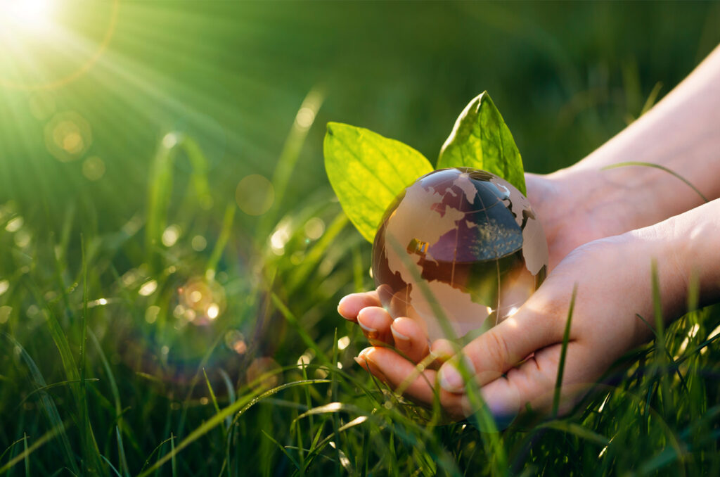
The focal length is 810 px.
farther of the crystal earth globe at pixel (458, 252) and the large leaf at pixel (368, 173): The large leaf
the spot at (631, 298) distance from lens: 36.8 cm
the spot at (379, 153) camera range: 39.8 cm
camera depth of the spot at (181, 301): 50.0 cm
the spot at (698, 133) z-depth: 49.2 cm
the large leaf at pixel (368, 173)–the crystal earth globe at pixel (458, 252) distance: 7.7 cm
